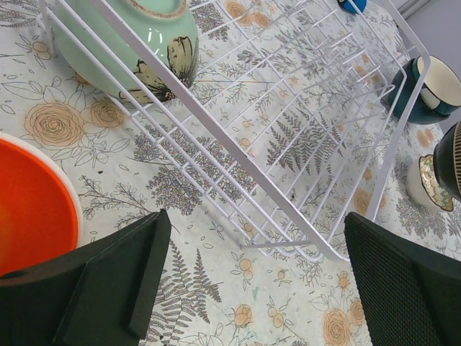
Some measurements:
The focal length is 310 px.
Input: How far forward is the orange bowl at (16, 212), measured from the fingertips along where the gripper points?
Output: Approx. 19mm
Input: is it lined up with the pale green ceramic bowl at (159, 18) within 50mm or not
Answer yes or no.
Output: No
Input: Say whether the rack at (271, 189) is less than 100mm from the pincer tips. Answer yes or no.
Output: Yes
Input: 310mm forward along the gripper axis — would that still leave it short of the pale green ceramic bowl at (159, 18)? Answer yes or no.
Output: No
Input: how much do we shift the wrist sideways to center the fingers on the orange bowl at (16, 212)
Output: Left 142mm
